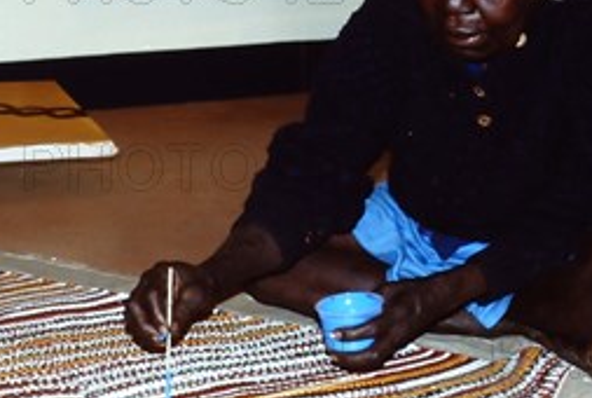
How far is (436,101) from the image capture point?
1.78m

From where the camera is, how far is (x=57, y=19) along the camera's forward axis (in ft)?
13.4

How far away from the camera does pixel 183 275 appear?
1.61 m

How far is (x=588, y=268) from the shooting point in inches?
68.9

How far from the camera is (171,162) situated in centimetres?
341

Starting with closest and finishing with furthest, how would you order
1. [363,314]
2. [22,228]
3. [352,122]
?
[363,314]
[352,122]
[22,228]

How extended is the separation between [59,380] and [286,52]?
292 centimetres

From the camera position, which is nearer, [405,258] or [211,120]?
[405,258]

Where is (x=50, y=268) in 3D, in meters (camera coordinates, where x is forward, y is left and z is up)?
(2.35, 0.49, -0.14)

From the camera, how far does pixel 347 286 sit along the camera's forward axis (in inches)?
76.8

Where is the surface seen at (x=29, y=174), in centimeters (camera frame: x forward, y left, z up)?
(323, 72, 7)

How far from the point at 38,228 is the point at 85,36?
1.60 metres

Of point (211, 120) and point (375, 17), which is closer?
point (375, 17)

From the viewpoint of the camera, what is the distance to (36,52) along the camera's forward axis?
4.09 metres

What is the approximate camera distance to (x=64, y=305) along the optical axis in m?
2.13

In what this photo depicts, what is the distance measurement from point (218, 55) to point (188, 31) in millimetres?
165

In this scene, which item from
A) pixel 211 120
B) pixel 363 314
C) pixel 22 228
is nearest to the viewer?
pixel 363 314

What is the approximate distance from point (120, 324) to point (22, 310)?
0.19m

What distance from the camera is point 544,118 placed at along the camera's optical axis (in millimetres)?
1720

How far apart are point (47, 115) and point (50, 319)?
100 centimetres

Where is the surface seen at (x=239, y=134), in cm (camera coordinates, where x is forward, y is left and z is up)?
(382, 18, 20)

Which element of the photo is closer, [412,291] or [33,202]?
[412,291]

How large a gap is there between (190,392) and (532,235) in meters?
0.54
